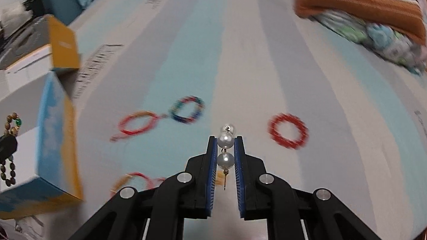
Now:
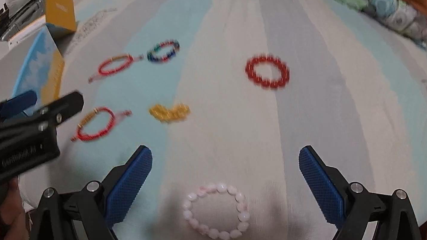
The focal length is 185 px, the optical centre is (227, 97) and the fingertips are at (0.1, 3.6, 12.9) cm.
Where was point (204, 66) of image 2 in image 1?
[231, 127]
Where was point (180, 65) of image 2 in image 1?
[208, 126]
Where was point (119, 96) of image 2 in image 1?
[151, 161]
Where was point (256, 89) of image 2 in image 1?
[279, 148]
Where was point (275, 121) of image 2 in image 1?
[299, 178]
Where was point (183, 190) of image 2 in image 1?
out of view
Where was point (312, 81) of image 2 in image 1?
[325, 136]
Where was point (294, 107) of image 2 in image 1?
[313, 163]
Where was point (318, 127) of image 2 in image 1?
[331, 178]
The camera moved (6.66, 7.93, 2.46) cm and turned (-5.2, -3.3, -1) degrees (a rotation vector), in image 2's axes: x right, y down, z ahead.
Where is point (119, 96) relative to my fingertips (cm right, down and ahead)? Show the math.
Same point in image 1: (151, 161)
Lens distortion: too large to triangulate
Estimated depth ≈ 26.6 cm
Right of the camera ≈ -17.8 cm
Down from the camera ≈ -0.1 cm
Offset = (right, down, depth) − fingertips = (-17.8, -0.1, 26.6) − (0.1, 3.6, 12.9) = (-17.9, -3.7, 13.7) cm
Between the fingers? no
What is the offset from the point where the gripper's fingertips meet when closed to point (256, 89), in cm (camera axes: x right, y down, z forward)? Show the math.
Same point in image 1: (279, 148)
Lens distortion: too large to triangulate
Estimated depth ≈ 28.4 cm
Right of the camera = (x − centre x) × depth ÷ focal length = (256 − 227) × 28.4 ÷ 185 = 4.5 cm
Down from the camera = (y − centre y) × depth ÷ focal length = (89 − 97) × 28.4 ÷ 185 = -1.2 cm
Offset = (right, down, depth) − fingertips = (4.5, -1.2, 28.4) − (0.1, 3.6, 12.9) = (4.4, -4.8, 15.5) cm
Between the fingers? no
